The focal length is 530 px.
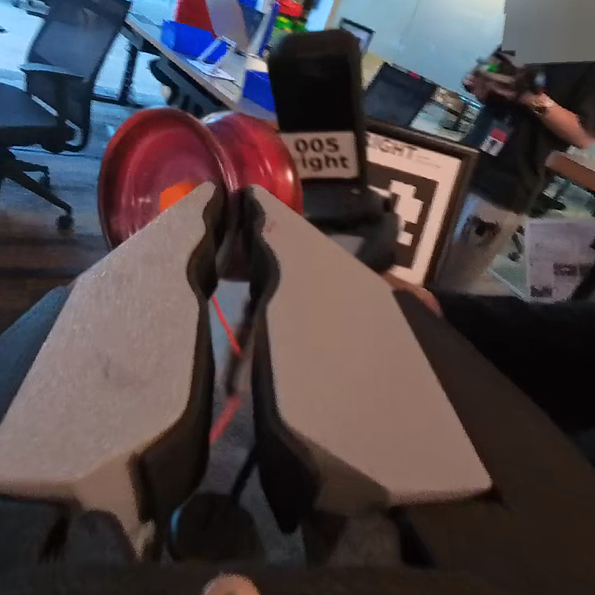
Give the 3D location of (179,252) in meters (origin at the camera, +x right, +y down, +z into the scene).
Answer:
(-0.024, -0.009, 0.101)

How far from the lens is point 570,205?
4.445 m

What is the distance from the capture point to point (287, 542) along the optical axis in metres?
1.504

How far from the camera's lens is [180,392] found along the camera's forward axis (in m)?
0.076

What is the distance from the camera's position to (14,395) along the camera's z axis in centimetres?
7.3

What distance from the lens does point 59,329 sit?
8.4 centimetres

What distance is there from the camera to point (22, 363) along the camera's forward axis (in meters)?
0.078

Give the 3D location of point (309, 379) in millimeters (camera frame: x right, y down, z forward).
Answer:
(1, 11, 81)

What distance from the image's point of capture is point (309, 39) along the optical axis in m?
0.245

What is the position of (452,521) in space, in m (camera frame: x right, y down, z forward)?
(0.017, 0.025, 0.067)

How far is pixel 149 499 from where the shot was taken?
72mm

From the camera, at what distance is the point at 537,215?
3.879 m
